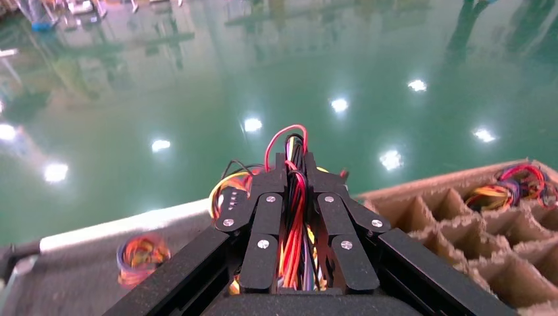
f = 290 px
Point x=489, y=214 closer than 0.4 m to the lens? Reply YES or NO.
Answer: NO.
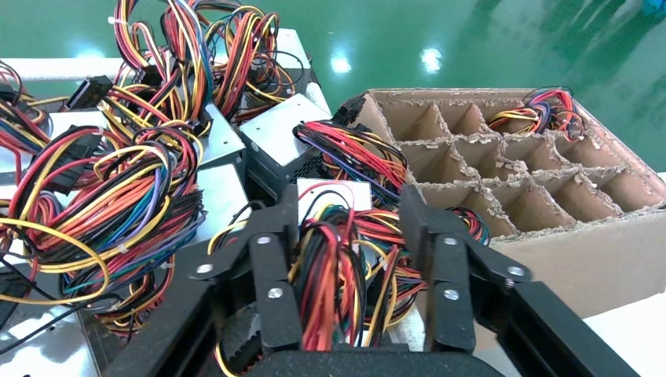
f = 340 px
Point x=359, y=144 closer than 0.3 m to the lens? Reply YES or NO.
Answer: NO.
